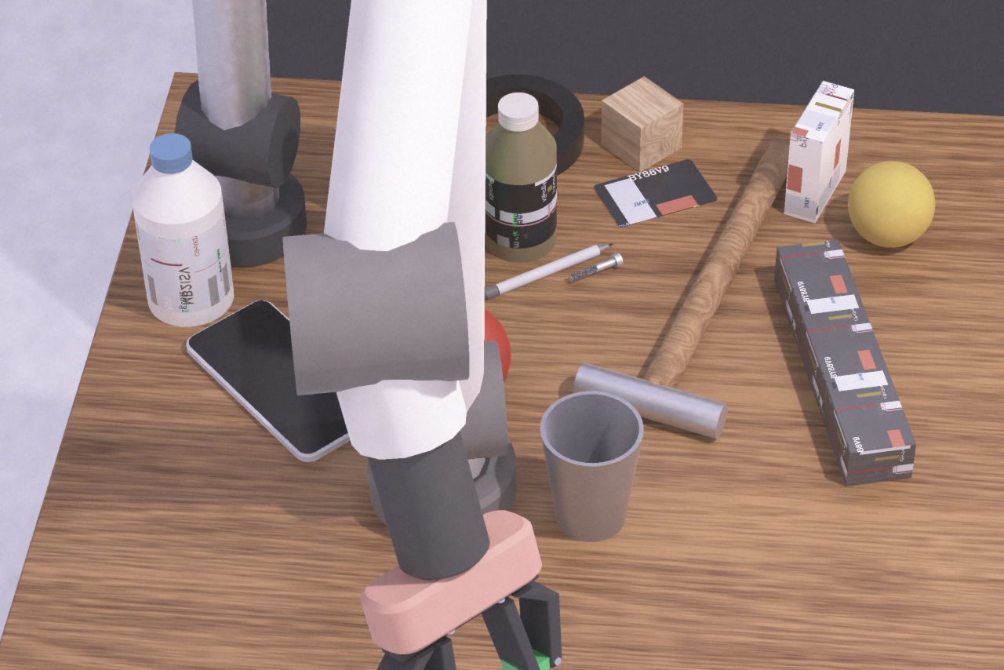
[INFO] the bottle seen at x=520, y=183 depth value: 1.94 metres
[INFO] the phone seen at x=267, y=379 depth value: 1.90 metres
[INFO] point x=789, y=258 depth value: 1.94 metres
